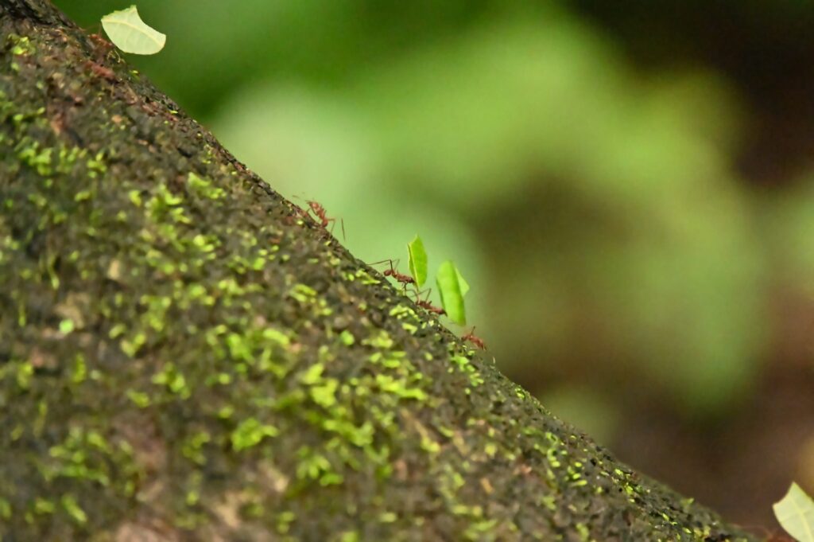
**Question:** Quick question, how long is the green leaf fragment located at (132, 33), in mm? Leave out the unit.
**Answer:** 15

**Question:** The green leaf fragment located at (132, 33) width, in mm? Leave out the unit.
**Answer:** 8

**Question:** The green leaf fragment located at (132, 33) — depth, in mm? Leave out the unit.
**Answer:** 195

